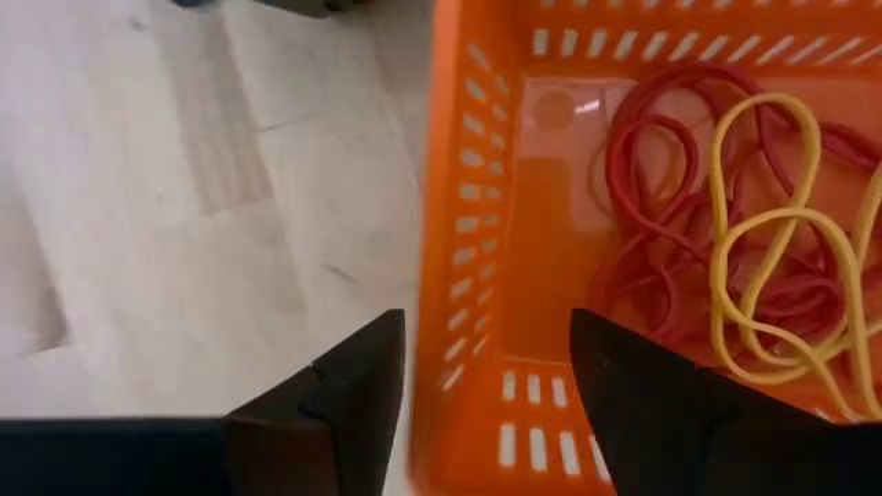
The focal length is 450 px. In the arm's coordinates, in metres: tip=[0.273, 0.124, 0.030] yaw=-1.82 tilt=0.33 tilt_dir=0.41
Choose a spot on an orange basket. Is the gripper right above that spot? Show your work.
Orange basket: pixel (476, 207)
Where the gripper would land: (486, 325)
Error right in the picture ≈ -0.001 m
Error up in the picture ≈ 0.029 m
Picture right, in the arm's axes = (cos(yaw), sin(yaw)) = (cos(-1.82), sin(-1.82)) = (-0.247, -0.969)
Picture up, in the arm's axes = (-sin(yaw), cos(yaw)) = (0.969, -0.247)
Move = error right * picture right + error up * picture up = -0.001 * (-0.247, -0.969) + 0.029 * (0.969, -0.247) = (0.028, -0.006) m
New position = tip + move = (0.273, 0.124) + (0.028, -0.006) = (0.301, 0.118) m
Distance to move = sqrt(0.028^2 + (-0.006)^2) = 0.029 m
Lined up (within 0.02 m)? 0.029 >= 0.02, so no
